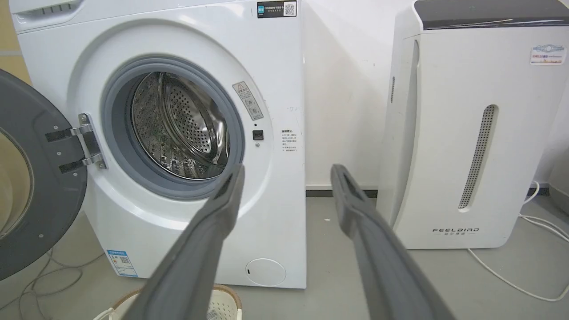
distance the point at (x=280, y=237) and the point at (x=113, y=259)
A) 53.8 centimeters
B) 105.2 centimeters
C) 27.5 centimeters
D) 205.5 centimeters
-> A
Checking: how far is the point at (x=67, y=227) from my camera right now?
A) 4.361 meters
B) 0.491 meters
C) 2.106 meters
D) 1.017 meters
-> B
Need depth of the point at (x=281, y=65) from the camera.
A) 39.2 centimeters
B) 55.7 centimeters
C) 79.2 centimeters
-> A
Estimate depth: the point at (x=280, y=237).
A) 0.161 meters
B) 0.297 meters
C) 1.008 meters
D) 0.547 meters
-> D
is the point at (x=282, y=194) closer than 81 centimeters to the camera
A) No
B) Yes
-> B
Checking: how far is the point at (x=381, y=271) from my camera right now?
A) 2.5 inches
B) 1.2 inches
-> A
